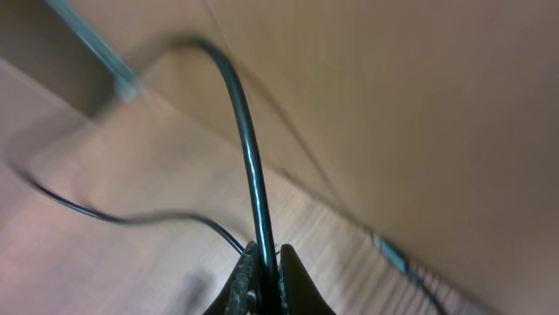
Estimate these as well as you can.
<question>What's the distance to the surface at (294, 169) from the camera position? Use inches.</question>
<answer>8.3</answer>
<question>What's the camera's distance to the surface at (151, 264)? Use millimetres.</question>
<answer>236</answer>
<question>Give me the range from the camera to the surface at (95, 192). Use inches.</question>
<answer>10.9</answer>
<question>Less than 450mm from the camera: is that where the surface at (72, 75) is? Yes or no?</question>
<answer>yes</answer>
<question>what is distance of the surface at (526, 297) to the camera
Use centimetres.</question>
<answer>13.0</answer>
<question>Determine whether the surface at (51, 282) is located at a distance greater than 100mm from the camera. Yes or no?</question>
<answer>yes</answer>
